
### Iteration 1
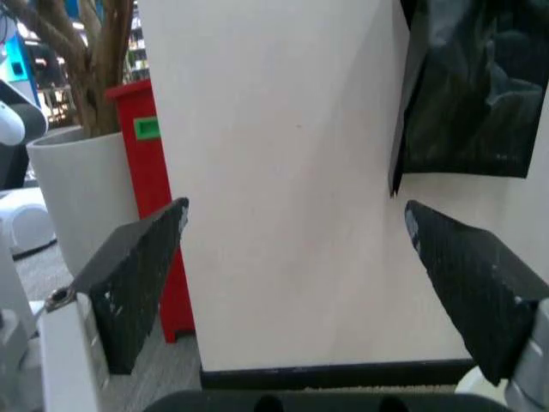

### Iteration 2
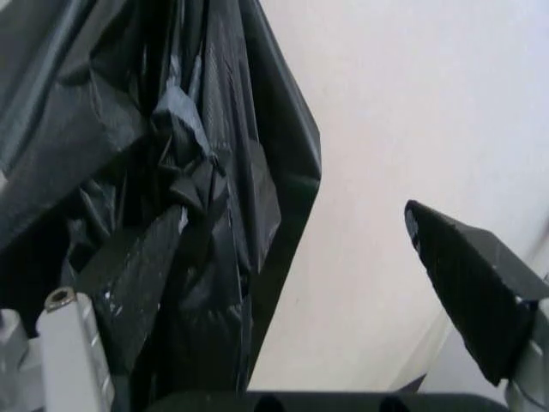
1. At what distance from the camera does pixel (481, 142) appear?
53.3 cm
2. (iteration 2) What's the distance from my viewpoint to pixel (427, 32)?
35.0 cm
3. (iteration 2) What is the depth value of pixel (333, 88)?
31.4 cm
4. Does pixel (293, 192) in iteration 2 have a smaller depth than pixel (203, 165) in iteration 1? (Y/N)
Y
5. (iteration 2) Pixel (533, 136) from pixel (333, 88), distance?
62.0 cm
